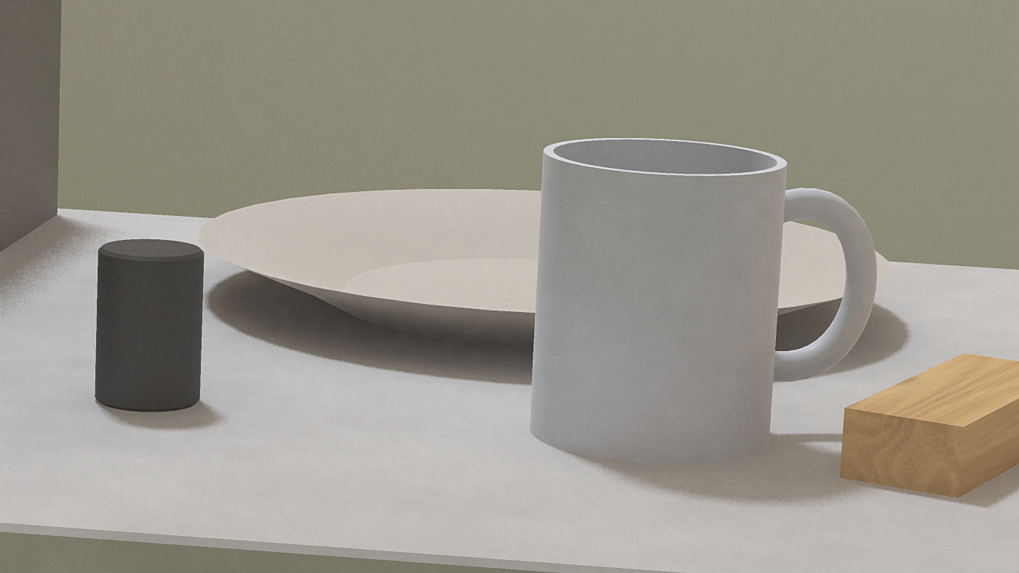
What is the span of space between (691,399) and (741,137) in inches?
111.07

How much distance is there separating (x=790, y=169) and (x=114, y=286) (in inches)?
110.33

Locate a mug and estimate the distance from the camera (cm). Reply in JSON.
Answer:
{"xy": [674, 298], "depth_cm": 95.0}

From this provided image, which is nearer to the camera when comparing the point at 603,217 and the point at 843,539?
the point at 843,539

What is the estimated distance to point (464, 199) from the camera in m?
1.305

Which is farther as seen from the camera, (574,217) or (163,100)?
(163,100)

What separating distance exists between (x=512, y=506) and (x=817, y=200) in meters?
0.162

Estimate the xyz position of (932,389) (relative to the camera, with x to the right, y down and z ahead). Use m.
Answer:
(0.132, 0.032, 0.980)

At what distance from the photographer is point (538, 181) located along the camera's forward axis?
12.626ft

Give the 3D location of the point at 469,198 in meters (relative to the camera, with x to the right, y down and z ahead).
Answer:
(-0.017, -0.037, 1.306)

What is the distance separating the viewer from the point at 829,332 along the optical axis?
3.307 feet

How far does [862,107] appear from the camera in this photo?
12.173 feet

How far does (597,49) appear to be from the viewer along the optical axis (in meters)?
3.797

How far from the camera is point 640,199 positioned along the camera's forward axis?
0.945m

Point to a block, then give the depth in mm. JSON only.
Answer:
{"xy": [937, 428], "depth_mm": 935}

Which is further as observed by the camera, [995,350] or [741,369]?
[995,350]

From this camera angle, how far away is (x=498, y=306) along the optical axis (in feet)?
3.836

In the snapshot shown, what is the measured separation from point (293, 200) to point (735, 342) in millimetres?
348

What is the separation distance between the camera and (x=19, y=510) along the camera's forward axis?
2.861ft
